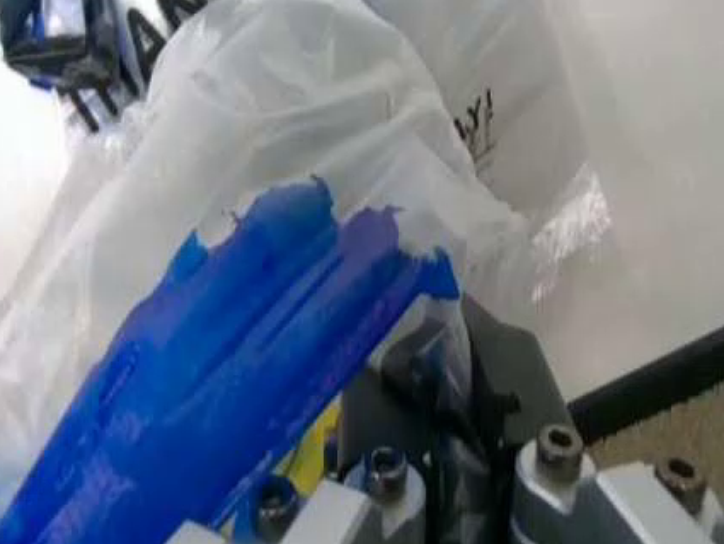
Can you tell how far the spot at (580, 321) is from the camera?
It's about 48.9 centimeters away.

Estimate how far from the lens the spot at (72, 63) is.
That's 32.6 centimeters.

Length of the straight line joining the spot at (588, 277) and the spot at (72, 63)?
Straight line: 40.0 centimeters.

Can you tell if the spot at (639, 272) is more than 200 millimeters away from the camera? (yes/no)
yes

